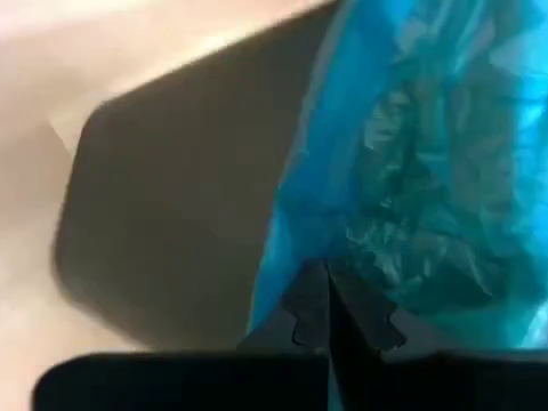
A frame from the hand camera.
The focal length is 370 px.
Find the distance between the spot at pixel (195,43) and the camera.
313 millimetres

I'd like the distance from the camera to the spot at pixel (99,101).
247 millimetres

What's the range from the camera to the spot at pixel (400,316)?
66 millimetres

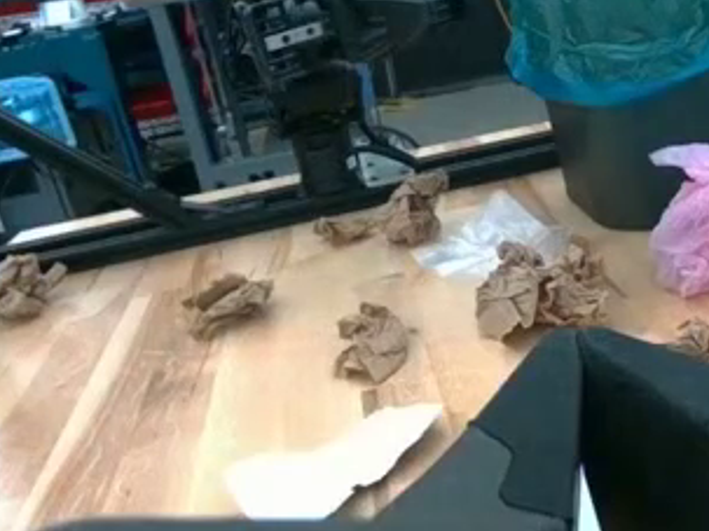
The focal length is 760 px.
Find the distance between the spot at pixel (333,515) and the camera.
365 millimetres

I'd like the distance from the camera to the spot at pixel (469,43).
4893 millimetres

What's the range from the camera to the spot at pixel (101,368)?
573 millimetres

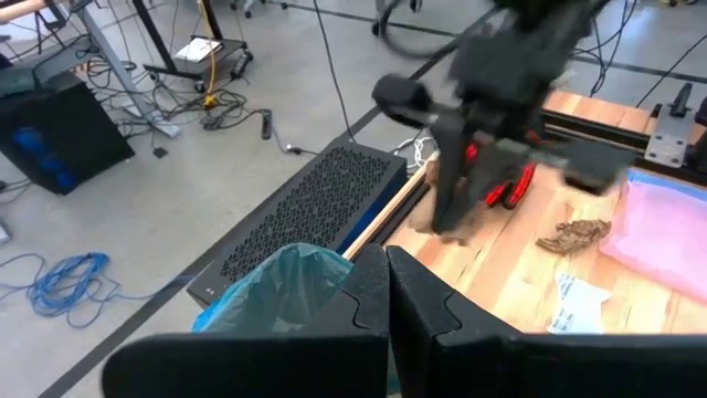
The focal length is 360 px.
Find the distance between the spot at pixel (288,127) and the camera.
2149 millimetres

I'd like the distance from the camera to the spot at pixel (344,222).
863 millimetres

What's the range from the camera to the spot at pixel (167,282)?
1487 millimetres

